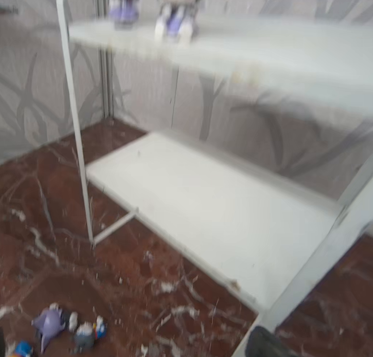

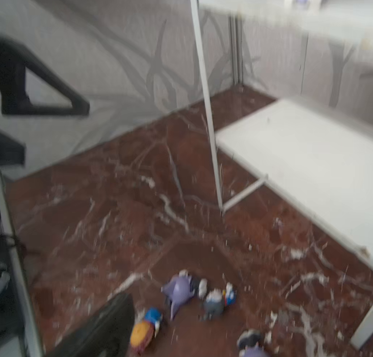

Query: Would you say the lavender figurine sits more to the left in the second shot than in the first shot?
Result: No.
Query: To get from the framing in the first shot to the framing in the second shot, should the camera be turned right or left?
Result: Left.
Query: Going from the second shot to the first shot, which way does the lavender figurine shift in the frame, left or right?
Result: Left.
